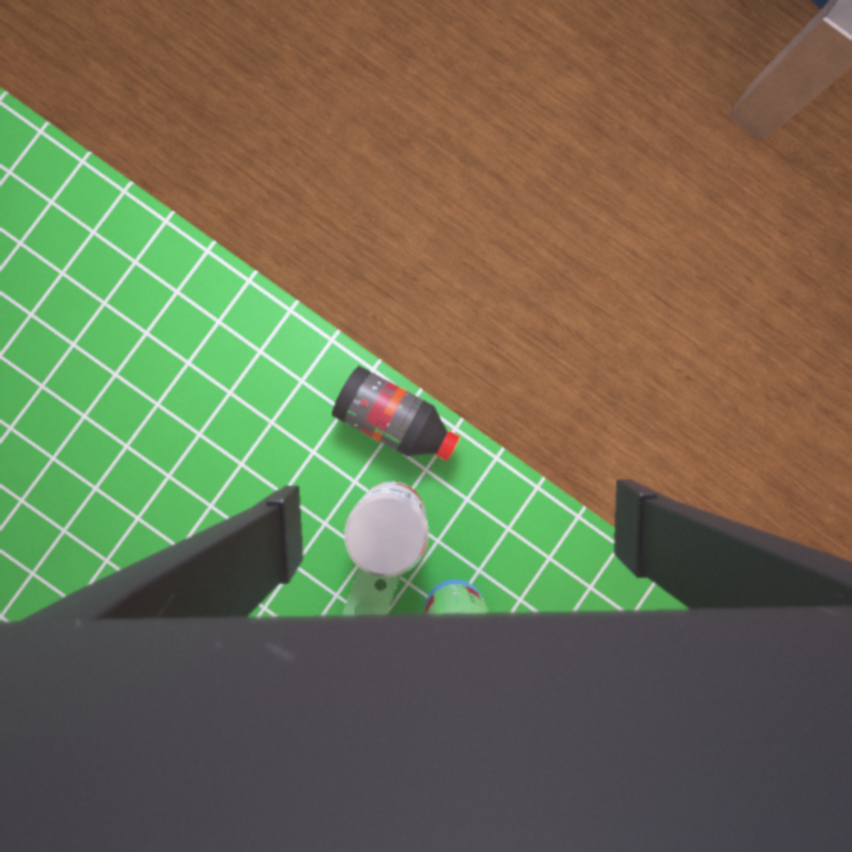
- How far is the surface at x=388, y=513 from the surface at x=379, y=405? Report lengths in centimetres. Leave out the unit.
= 11
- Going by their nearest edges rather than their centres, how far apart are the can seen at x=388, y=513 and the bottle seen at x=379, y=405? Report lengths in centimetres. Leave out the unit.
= 3
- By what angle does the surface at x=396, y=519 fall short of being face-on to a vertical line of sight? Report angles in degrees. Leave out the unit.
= 0
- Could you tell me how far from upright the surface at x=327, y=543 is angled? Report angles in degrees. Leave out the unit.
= 90
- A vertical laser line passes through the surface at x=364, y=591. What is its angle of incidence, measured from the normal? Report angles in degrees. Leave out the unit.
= 0
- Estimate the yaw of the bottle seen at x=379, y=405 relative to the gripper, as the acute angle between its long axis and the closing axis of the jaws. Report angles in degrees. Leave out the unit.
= 29
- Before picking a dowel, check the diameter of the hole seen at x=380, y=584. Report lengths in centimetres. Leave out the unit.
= 1
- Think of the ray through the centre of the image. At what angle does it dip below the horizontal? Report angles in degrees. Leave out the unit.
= 88
